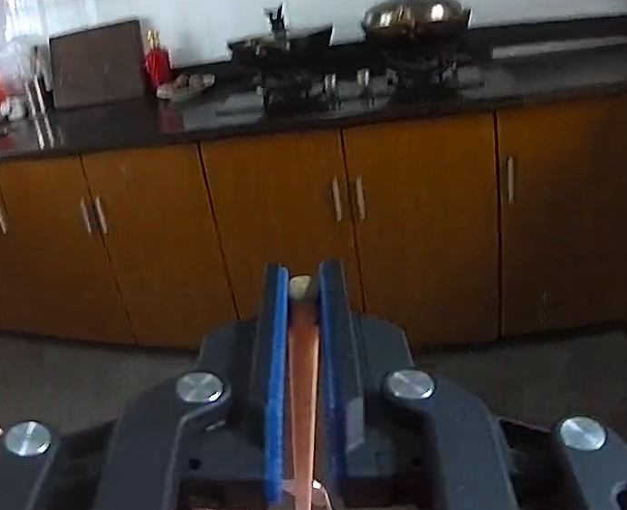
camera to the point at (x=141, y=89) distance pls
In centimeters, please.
183.7 centimeters

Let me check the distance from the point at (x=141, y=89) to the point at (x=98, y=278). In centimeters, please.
68.8 centimeters

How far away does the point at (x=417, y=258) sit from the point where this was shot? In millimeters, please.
1435 millimeters

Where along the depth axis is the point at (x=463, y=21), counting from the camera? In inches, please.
53.3 inches

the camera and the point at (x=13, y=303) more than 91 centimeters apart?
Yes

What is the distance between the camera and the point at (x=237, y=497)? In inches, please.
2.9 inches

